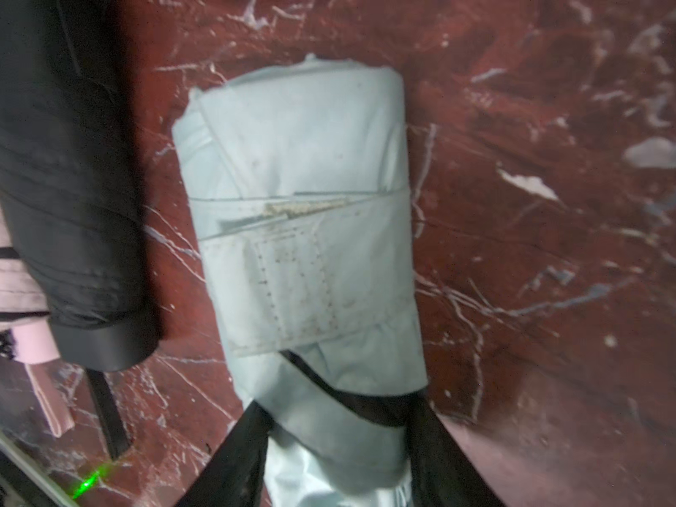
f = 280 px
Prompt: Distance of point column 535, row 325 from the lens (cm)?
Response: 8.8 cm

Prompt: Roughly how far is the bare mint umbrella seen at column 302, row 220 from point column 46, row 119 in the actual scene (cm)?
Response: 11.0 cm

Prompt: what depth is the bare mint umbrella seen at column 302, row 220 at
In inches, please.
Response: 3.1 in

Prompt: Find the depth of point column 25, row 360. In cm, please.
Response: 15.5 cm

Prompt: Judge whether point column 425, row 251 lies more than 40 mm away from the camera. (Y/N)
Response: Y

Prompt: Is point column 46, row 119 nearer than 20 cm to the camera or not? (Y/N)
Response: Y

